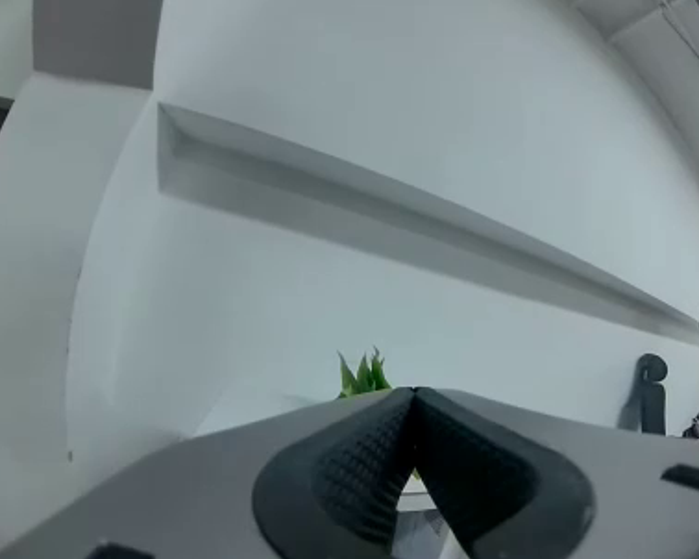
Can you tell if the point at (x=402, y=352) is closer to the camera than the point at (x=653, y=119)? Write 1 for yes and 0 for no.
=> 1
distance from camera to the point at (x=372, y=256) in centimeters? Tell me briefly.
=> Roughly 73.1 centimetres.
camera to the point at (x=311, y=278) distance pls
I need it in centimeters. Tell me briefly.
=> Roughly 70.0 centimetres.
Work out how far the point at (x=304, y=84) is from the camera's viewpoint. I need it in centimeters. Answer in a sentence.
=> I'd say 53.0 centimetres.
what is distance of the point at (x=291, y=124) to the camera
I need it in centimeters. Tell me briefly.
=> Estimated at 52.5 centimetres.
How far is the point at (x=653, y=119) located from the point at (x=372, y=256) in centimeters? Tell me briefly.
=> Roughly 202.3 centimetres.
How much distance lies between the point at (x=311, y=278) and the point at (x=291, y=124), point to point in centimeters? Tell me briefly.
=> Just about 35.4 centimetres.
